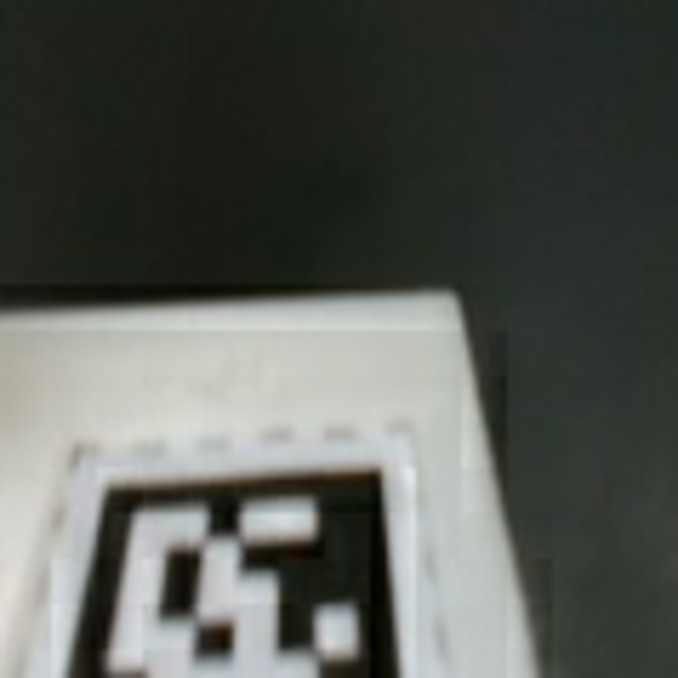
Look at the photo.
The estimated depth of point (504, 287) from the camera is 5.4 inches.
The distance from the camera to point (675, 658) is 5.9 inches.
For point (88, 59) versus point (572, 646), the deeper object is point (572, 646).
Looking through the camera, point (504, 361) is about 5.5 inches away.
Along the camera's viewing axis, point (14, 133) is 5.2 inches out.
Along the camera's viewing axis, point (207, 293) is 5.4 inches out.
